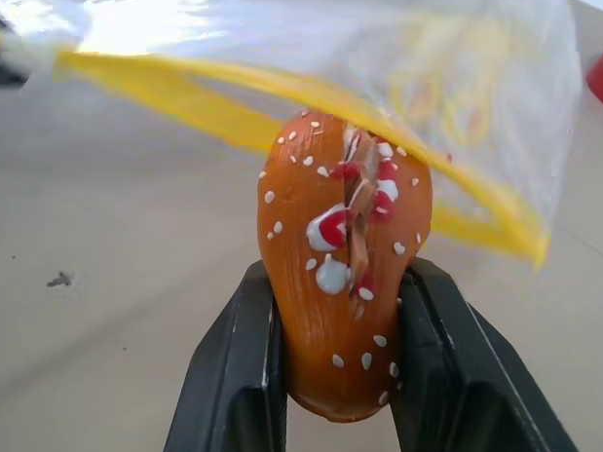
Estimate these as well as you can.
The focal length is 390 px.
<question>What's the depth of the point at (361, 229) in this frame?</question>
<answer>The camera is 6.5 cm from the point at (361, 229).</answer>
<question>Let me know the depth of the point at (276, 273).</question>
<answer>I'd estimate 6.8 cm.</answer>
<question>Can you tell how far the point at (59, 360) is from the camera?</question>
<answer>Somewhere near 11.8 cm.</answer>
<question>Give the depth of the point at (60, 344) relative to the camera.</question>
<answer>12.2 cm, roughly.</answer>
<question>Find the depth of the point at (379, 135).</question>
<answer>7.6 cm from the camera.</answer>
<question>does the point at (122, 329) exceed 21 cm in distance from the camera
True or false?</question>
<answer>False.</answer>
